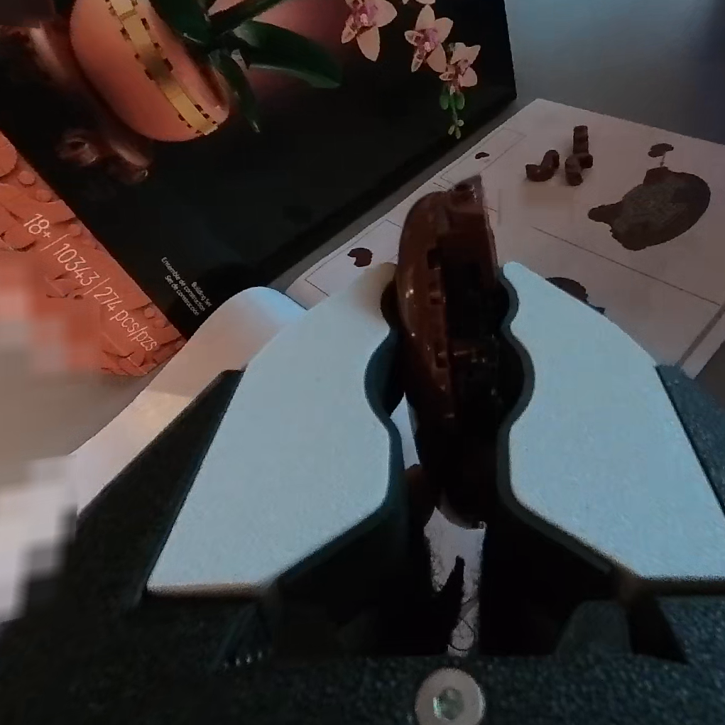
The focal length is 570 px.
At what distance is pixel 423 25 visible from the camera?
0.266 m

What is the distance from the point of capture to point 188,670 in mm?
63

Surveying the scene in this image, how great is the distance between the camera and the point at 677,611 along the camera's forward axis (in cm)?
5.8

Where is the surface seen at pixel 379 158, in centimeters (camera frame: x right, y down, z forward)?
(1.2, -10.9, 29.3)

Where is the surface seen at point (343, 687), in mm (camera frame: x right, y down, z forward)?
(-1, 28, 55)

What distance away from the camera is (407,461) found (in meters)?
0.206

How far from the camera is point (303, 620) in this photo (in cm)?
6.4

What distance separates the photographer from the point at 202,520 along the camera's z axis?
77 mm

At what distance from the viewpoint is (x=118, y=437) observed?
26.4 centimetres

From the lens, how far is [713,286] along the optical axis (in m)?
0.205

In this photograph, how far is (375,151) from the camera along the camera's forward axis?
0.290 meters
